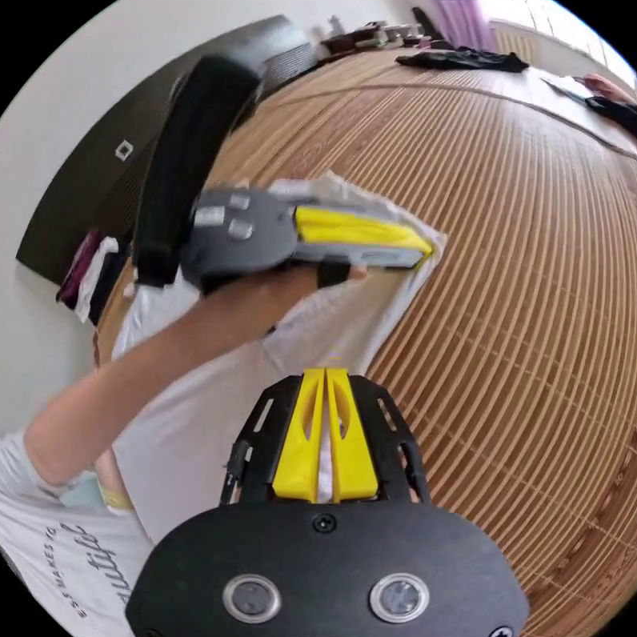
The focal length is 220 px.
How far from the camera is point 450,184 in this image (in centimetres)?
25.6

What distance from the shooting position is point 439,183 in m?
0.265

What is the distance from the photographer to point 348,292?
0.253 meters

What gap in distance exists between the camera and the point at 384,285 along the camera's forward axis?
9.32 inches

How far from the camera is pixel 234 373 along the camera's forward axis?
282 millimetres

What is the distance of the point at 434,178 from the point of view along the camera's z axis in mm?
272
